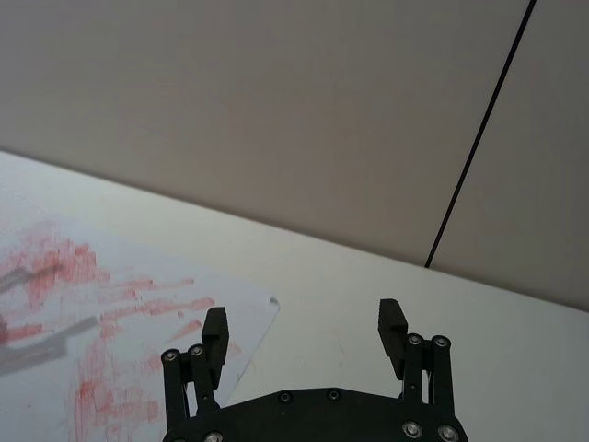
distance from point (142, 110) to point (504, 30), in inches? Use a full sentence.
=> Point (142, 110) and point (504, 30) are 14.5in apart.
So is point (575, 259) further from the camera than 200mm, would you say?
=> yes
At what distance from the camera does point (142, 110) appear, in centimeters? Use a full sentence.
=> The estimated depth of point (142, 110) from the camera is 42.0cm.
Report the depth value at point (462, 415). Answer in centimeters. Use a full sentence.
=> Point (462, 415) is at a depth of 26.9cm.
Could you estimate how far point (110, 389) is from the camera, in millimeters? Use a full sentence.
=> The camera sees point (110, 389) at a depth of 264mm.
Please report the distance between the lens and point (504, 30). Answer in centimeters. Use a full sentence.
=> Measured from the camera, point (504, 30) is 26.4cm away.
